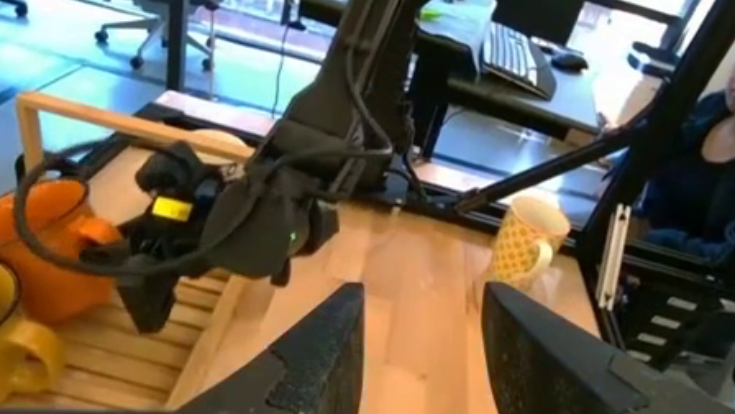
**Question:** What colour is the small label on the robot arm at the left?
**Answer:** Yellow.

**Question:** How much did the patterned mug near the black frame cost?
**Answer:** Can't tell from the photo.

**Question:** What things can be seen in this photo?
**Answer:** A black robot arm, gripper fingers, several mugs, a wooden rack, a wooden table, a keyboard, a mouse, office chair bases and part of a person.

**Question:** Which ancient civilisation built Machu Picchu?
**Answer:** The Inca.

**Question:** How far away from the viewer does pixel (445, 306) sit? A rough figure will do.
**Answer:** 683 millimeters

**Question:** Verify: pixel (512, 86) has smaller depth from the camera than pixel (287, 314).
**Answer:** no

